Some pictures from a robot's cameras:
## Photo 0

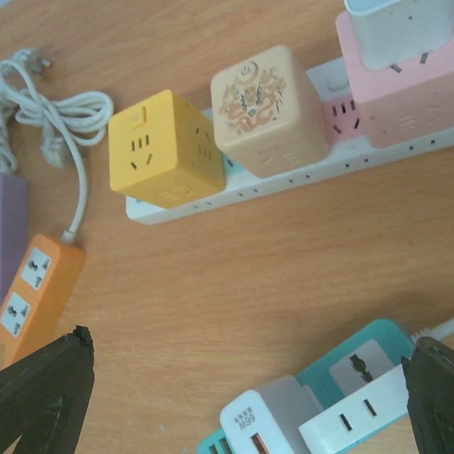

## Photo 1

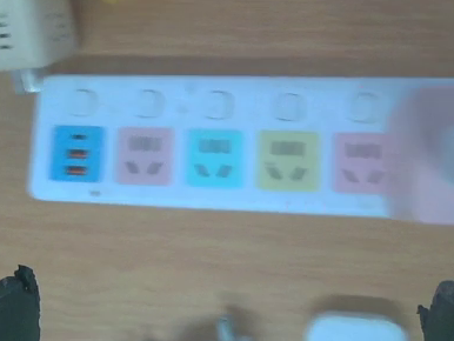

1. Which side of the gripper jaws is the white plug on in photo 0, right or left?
right
